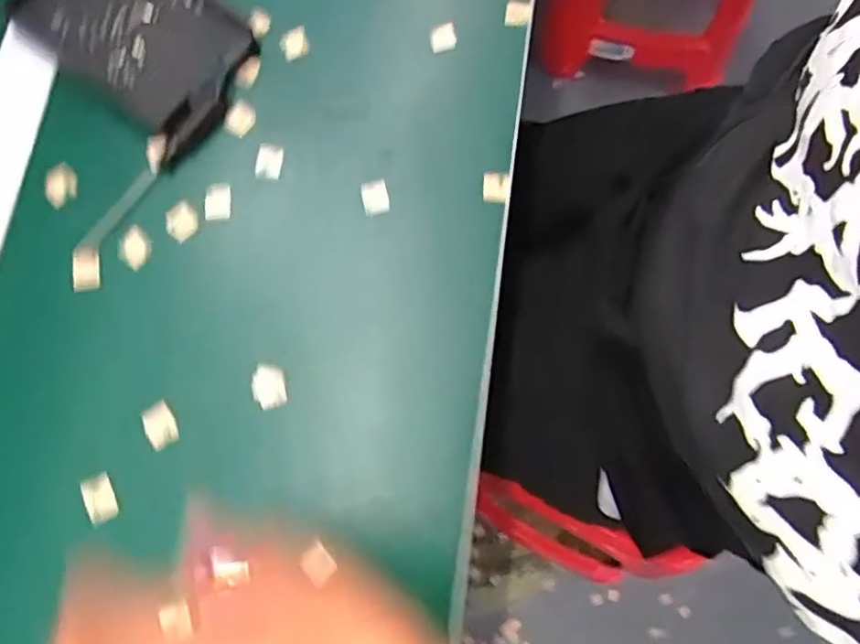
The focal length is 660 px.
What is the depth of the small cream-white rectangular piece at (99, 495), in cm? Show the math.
Edge pixels: (90, 477), (105, 522)
Physical size ~ 2.6 cm
Size in the image = sqrt((105 - 90)**2 + (522 - 477)**2) = 47 px
Distance from the camera = focal length * physical size / size in the image = 660 * 2.6 / 47 = 36.5 cm
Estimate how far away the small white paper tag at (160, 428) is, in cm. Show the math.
Edge pixels: (149, 407), (170, 444)
Physical size ~ 2.4 cm
Size in the image = sqrt((170 - 149)**2 + (444 - 407)**2) = 43 px
Distance from the camera = focal length * physical size / size in the image = 660 * 2.4 / 43 = 36.8 cm
